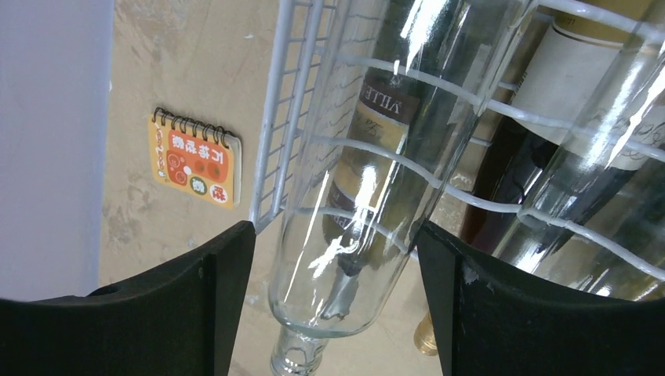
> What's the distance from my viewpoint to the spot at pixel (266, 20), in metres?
0.274m.
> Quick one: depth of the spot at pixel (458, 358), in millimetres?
The depth is 101mm.
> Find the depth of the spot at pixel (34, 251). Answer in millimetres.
The camera is 402mm from the spot at pixel (34, 251).
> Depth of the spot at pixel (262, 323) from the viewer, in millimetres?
433mm from the camera.
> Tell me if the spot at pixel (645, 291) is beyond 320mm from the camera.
No.
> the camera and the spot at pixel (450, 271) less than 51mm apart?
No.
